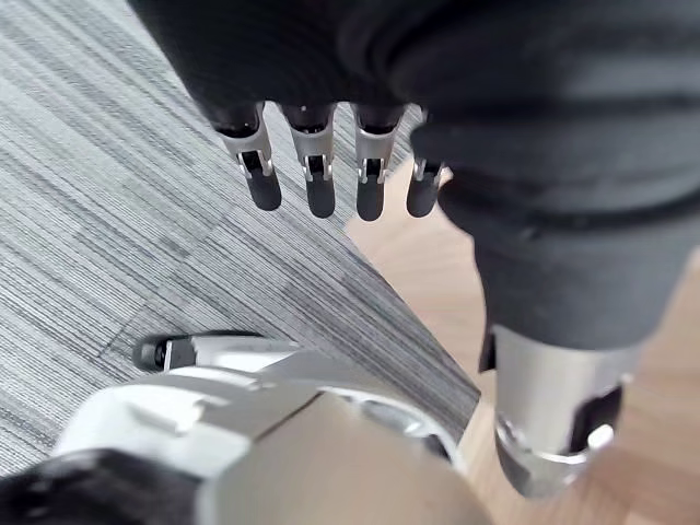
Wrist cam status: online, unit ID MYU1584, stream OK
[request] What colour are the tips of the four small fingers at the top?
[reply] The fingertips are black or dark grey.
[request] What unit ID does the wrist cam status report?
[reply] MYU1584
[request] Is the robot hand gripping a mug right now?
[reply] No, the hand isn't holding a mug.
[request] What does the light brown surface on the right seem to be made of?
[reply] Wood or wood laminate
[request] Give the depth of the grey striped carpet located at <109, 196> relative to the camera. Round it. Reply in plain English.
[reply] Relative to the camera, the grey striped carpet located at <109, 196> sits at a depth of 20 inches.
